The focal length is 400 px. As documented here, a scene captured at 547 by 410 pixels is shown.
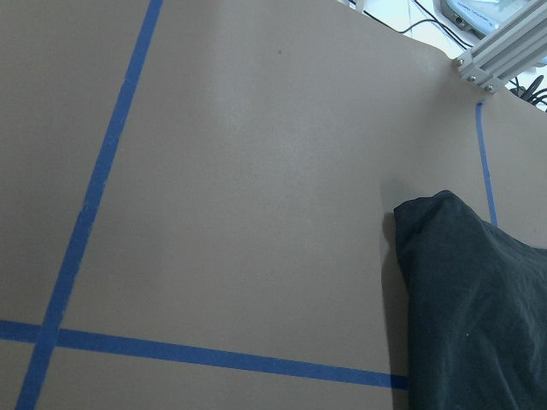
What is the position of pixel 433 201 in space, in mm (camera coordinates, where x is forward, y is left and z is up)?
(395, -159, 6)

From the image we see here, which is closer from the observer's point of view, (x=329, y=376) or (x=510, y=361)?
(x=329, y=376)

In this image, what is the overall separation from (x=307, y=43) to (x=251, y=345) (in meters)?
0.30

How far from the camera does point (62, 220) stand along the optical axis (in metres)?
0.25

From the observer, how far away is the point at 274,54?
385 mm

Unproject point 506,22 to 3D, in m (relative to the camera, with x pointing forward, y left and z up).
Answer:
(0.460, -0.270, 0.215)

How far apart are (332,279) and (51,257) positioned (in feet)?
0.66

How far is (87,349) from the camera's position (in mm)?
231

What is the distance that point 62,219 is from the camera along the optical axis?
0.820 ft

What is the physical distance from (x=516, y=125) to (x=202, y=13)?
0.44 metres

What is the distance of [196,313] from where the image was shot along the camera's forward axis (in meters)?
0.27

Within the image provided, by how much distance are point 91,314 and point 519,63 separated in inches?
21.03

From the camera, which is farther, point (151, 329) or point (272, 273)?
point (272, 273)

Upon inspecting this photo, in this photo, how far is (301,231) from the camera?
0.33 metres

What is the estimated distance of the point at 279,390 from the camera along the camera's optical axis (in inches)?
10.66

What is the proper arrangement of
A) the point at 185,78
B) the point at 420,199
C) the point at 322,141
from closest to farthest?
the point at 185,78
the point at 322,141
the point at 420,199

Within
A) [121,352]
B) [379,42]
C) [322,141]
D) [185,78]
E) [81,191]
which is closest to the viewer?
[121,352]

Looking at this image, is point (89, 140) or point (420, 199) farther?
point (420, 199)

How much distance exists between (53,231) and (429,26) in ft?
2.43

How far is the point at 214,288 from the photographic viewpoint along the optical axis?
10.90 inches

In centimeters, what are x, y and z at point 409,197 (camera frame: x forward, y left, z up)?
(39.8, -13.6, 1.0)

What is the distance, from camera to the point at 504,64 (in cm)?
48.7

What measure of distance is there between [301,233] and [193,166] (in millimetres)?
101
